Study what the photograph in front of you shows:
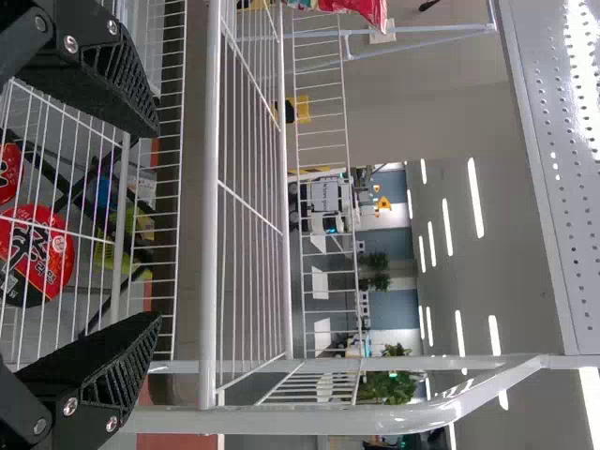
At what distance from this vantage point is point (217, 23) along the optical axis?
1.076 ft

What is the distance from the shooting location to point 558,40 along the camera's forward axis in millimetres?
527

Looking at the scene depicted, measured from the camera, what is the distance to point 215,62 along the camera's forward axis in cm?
31.7

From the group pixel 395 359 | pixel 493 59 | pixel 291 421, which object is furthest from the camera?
pixel 493 59

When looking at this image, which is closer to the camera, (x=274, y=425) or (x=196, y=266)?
(x=274, y=425)

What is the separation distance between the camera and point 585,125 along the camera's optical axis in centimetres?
49.7

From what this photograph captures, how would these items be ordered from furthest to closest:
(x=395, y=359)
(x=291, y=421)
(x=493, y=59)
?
(x=493, y=59)
(x=395, y=359)
(x=291, y=421)

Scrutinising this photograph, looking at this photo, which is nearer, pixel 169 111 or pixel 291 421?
pixel 291 421

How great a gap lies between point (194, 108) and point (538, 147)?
53.9cm

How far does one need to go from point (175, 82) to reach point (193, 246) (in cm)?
29.4

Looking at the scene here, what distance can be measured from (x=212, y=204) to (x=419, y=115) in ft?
5.573

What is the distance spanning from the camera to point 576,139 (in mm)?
495

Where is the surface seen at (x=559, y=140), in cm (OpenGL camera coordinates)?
(34.7, 11.3, -49.7)

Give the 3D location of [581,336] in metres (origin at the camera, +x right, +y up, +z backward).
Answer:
(0.337, -0.138, -0.445)

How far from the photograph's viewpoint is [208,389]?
25.9 centimetres

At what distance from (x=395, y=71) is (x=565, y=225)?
1371 mm

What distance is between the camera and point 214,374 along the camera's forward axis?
267 mm

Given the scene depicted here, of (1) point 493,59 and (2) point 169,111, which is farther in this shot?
(1) point 493,59

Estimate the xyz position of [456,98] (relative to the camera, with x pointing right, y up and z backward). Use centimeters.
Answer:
(68.2, 55.9, -165.0)

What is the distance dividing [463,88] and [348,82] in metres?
0.501

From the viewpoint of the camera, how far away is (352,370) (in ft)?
1.554

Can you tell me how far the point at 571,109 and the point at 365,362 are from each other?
1.463ft

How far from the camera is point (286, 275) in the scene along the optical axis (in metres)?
0.521
